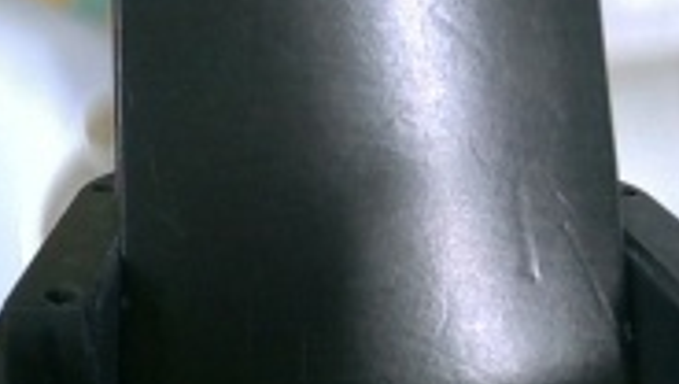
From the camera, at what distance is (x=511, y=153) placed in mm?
84

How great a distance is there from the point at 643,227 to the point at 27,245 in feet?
0.509

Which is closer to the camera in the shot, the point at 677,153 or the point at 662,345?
the point at 662,345

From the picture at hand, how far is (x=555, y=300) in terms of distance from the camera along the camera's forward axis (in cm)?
8.2

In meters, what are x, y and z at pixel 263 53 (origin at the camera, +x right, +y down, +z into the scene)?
(-0.008, -0.014, 0.083)

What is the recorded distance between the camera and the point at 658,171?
0.721ft

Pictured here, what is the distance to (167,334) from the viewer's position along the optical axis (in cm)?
8.0

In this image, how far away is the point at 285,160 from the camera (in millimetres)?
82

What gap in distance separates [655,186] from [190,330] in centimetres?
17.1

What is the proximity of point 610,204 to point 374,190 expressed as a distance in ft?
0.081

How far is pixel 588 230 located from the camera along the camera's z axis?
84 mm

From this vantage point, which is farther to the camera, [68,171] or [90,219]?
[68,171]

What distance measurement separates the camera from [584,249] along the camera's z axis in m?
0.084

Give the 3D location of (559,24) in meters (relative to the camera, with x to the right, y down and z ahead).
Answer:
(0.023, -0.018, 0.087)

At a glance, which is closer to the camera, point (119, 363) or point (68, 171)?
point (119, 363)

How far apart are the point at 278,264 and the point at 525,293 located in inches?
0.98

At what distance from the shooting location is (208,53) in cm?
8.3

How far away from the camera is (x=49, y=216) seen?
199 millimetres

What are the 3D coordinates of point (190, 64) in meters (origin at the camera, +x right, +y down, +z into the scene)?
(-0.016, -0.013, 0.083)
